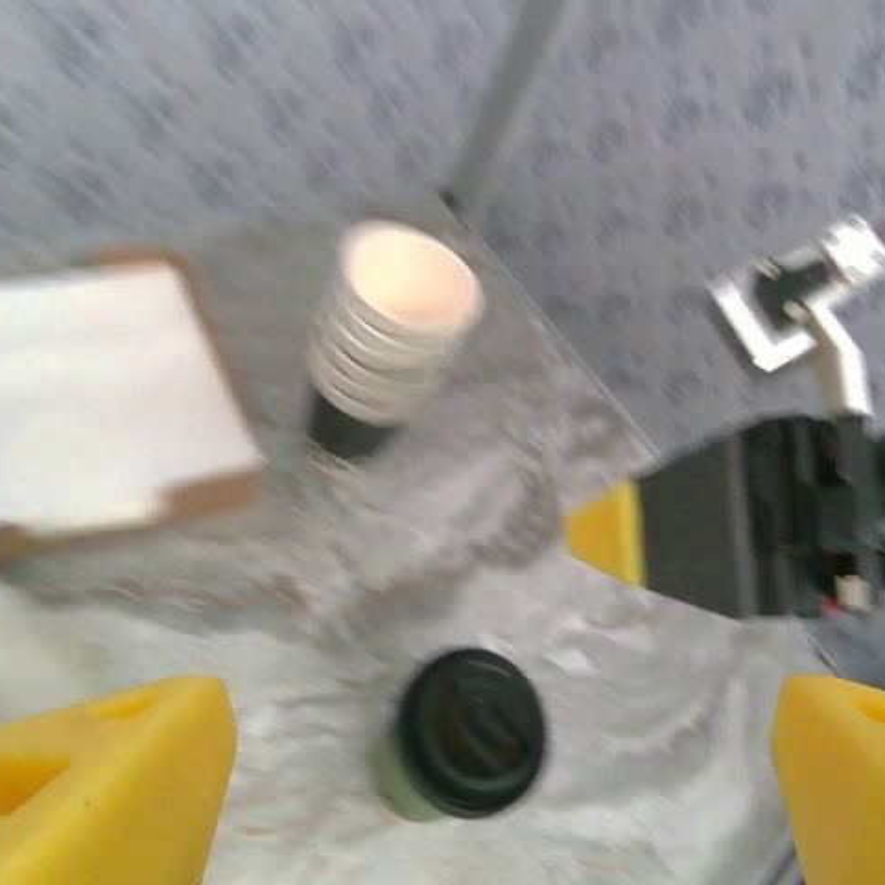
The real-world width of the round black plastic lid seen at (x=469, y=718) is close to 80 mm.
